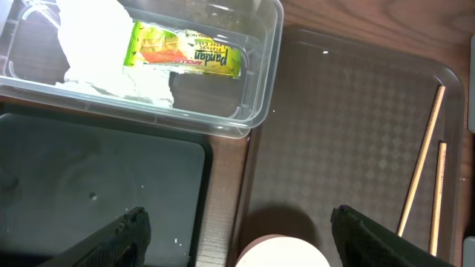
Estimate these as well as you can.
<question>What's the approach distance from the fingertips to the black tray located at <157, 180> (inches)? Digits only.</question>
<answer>6.8</answer>
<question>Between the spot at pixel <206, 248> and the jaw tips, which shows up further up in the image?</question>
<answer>the jaw tips</answer>
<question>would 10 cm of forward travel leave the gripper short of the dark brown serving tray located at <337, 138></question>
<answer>yes</answer>
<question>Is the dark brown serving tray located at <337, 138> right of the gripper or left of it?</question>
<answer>right</answer>
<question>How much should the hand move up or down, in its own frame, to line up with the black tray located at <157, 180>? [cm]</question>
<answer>down 11.2</answer>
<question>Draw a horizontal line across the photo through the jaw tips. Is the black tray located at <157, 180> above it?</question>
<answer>yes</answer>
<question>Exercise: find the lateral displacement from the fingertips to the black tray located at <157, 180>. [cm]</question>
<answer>left 10.2</answer>
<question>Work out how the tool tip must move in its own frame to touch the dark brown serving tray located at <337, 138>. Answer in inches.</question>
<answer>right 5.4, down 3.1 and forward 8.9</answer>
